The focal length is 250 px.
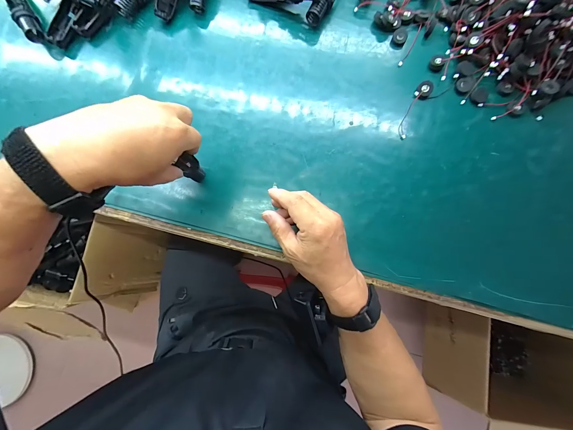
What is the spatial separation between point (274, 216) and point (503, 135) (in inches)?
13.83

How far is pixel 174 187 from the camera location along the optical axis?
370 mm

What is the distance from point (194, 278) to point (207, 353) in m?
0.256

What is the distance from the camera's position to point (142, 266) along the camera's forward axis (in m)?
0.619

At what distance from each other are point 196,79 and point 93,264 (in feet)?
1.399

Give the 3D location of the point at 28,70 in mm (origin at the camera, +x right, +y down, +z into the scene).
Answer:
(-411, -231, 400)

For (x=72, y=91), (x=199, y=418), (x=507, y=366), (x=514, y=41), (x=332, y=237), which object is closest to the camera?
(x=199, y=418)

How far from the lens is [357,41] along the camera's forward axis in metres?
0.385

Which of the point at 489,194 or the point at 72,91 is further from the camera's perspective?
the point at 72,91

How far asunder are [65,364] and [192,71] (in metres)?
1.474

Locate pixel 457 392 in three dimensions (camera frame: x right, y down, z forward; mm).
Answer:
(538, 558, 788)

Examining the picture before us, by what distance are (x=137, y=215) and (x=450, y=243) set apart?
0.447 metres

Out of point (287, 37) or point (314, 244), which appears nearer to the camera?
point (314, 244)

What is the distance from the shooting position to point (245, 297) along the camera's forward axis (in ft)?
1.837

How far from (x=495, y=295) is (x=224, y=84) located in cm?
48.7

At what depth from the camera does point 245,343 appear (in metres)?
0.398

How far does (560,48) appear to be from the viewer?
13.19 inches

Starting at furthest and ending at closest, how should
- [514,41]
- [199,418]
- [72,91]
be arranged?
[72,91] → [514,41] → [199,418]

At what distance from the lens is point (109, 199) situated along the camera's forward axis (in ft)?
1.202

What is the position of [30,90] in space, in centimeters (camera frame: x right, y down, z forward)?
(-41.0, -20.0, 40.3)

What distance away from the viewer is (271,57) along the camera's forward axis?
1.273ft

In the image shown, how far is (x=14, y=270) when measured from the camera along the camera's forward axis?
0.217 m

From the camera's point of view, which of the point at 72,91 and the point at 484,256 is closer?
the point at 484,256
